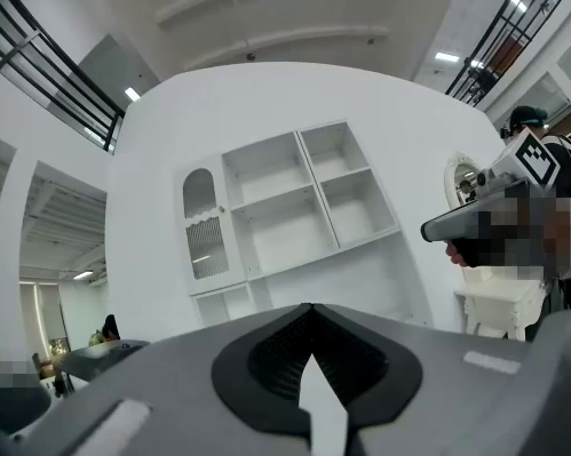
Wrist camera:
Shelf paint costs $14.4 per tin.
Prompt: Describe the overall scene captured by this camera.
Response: A wide-angle, tilted view shows a bright indoor space with a white wall and an empty white shelving unit. A person on the right holds a device bearing a black-and-white square marker, near an ornate white mirror and table. Dark railings are visible at the upper corners, and the camera's own gripper fills the bottom of the view.

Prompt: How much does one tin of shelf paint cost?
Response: $14.4 per tin

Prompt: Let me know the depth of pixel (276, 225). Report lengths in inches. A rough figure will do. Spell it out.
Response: thirty-eight inches

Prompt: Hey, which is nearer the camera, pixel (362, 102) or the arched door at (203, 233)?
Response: the arched door at (203, 233)

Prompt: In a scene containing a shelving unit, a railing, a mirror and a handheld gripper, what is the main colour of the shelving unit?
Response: White

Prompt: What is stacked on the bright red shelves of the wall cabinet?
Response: The cabinet's shelves are white, not red, and they look empty.

